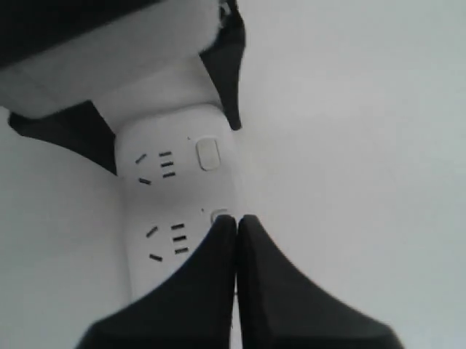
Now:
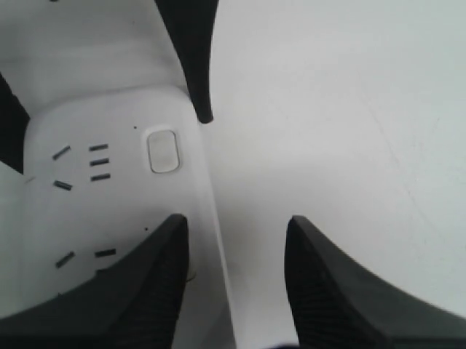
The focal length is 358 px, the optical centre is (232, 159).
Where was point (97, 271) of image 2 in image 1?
[172, 237]
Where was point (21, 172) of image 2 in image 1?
[115, 174]
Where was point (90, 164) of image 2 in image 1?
[161, 166]
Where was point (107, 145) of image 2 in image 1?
[170, 152]
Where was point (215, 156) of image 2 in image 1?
[244, 153]
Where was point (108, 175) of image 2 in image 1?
[174, 173]
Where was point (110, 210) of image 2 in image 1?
[177, 197]
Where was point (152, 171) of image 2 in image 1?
[202, 169]
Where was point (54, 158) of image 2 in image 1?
[136, 163]
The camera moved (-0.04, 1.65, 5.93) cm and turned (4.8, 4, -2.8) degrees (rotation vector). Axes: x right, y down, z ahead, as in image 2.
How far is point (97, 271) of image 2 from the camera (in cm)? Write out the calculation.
In image 1: (172, 237)
Lens distortion: small
With the camera's turn undone = (172, 237) rotated by (-4.8, -4, 2.8) degrees = (140, 267)
Disparity in x = 140 − 97 = 43 px
Pixels from centre = 140 − 232 = -92 px
Depth = (focal length × move right − pixels from centre × move ahead) ÷ disparity = (358 × (-0.04) − (-92) × 5.93) ÷ 43 = (-14.32 − (-545.56)) ÷ 43 = 531.24 ÷ 43 = 12.4 cm
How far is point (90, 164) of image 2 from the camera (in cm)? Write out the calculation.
In image 1: (161, 166)
Lens distortion: small
With the camera's turn undone = (161, 166) rotated by (-4.8, -4, 2.8) degrees = (133, 192)
Disparity in x = 133 − 90 = 43 px
Pixels from centre = 133 − 232 = -99 px
Depth = (focal length × move right − pixels from centre × move ahead) ÷ disparity = (358 × (-0.04) − (-99) × 5.93) ÷ 43 = (-14.32 − (-587.07)) ÷ 43 = 572.75 ÷ 43 = 13.3 cm
